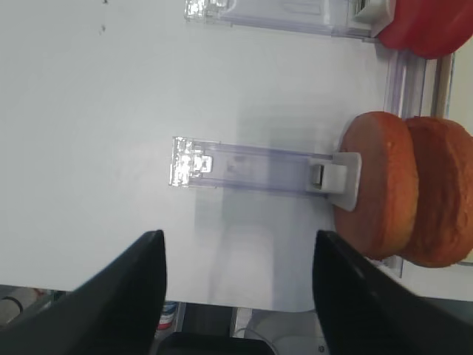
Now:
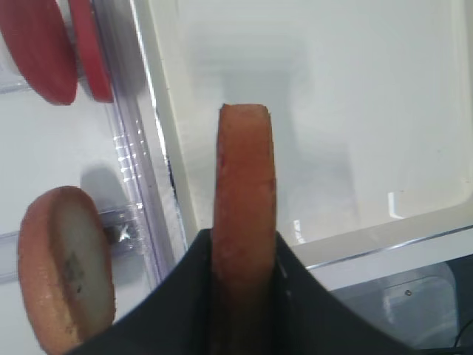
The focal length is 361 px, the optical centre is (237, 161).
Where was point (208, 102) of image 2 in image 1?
out of view
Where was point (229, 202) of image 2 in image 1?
moved
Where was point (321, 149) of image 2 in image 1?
out of view
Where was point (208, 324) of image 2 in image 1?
on the gripper
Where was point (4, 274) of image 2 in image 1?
[254, 182]
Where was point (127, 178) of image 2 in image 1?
hidden
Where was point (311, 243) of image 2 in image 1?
out of view
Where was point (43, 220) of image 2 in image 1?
[402, 124]
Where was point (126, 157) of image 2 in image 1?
hidden
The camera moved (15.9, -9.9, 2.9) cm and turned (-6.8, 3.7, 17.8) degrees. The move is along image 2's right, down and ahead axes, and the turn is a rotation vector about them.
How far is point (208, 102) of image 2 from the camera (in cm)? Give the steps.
In image 1: out of view, so can't triangulate
Depth ≈ 25.9 cm
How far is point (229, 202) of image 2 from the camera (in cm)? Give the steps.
In image 1: it moved, so can't triangulate
Depth ≈ 8.8 cm
